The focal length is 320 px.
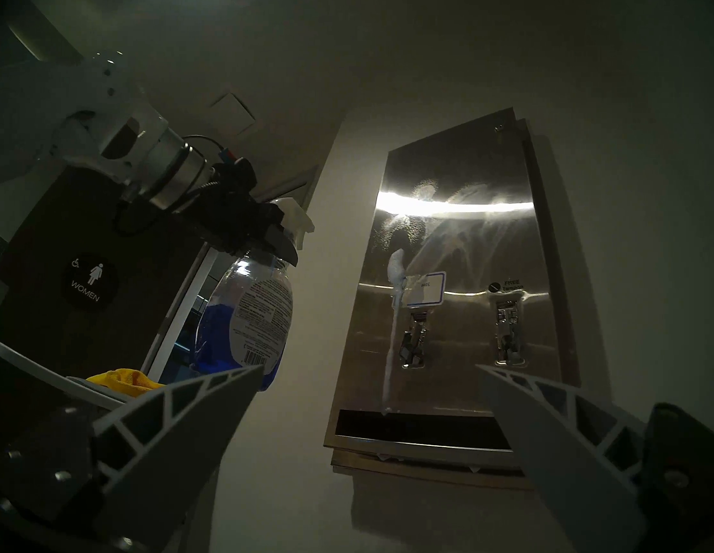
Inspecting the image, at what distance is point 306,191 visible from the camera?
5.992 ft

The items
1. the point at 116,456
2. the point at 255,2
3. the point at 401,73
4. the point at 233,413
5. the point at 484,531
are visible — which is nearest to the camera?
the point at 116,456

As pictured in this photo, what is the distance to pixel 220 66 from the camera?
5.443 ft

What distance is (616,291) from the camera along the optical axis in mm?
367

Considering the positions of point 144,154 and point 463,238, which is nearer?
point 144,154

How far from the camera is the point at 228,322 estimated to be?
345mm

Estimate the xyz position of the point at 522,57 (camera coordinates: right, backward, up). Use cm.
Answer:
(47.6, -80.2, 64.0)

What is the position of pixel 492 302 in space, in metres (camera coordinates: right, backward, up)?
(0.179, -0.401, -0.033)

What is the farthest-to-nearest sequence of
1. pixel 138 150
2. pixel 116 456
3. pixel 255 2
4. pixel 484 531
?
pixel 255 2 > pixel 484 531 > pixel 138 150 > pixel 116 456

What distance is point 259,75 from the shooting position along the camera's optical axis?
5.502 feet

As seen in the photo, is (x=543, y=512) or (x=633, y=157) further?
(x=633, y=157)

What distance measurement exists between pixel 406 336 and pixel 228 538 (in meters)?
0.470

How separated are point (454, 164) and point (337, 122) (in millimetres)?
1437

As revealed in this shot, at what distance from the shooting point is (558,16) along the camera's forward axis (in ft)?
2.725

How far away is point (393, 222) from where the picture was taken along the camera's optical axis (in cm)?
60.8

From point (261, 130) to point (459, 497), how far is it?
216.1 centimetres

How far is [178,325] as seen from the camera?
6.144 feet

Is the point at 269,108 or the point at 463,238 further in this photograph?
the point at 269,108

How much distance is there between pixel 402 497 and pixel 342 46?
181.8cm

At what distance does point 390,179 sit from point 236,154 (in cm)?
181.4

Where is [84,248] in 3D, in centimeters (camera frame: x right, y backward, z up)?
(-139.5, -143.7, 15.2)

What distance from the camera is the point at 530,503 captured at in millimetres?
293

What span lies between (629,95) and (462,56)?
64.7 cm
